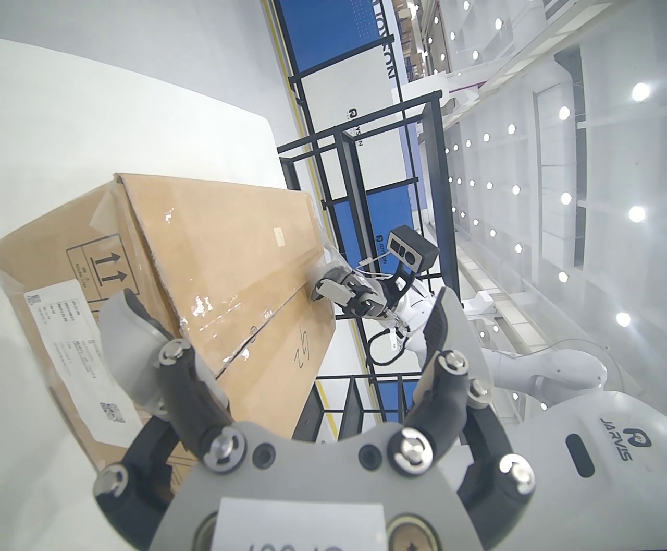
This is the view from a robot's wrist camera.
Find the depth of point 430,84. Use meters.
3.777
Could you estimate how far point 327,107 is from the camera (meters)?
2.710
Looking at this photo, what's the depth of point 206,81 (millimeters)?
1411
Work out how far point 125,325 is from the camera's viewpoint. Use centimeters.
8.0
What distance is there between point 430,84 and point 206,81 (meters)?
3.892
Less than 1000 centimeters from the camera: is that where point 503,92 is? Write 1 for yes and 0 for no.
1
